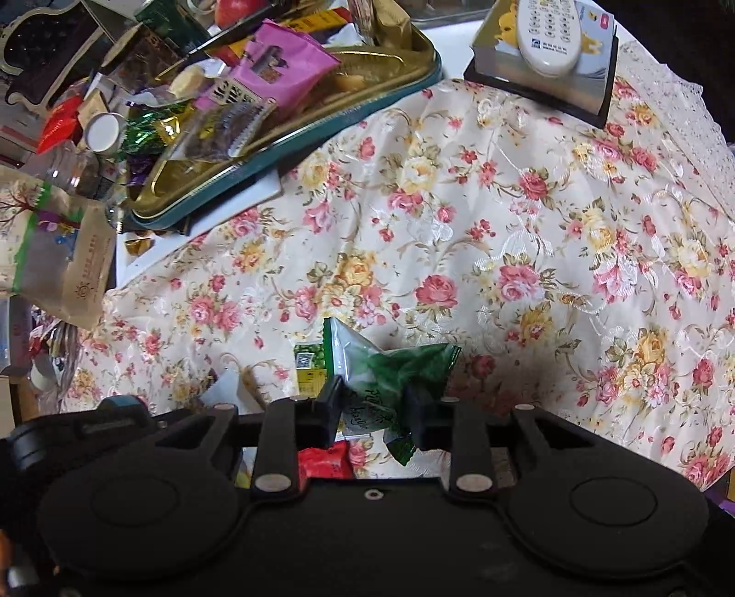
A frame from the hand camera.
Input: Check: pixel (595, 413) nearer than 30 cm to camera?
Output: yes
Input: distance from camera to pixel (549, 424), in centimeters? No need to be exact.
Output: 8 cm from the camera.
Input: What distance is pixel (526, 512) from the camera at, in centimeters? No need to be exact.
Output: Depth: 5 cm.
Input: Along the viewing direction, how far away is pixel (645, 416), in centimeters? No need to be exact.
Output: Somewhere near 17 cm.
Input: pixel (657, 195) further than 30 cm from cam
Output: no
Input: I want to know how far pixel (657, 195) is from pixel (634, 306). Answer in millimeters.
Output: Looks like 91 mm.
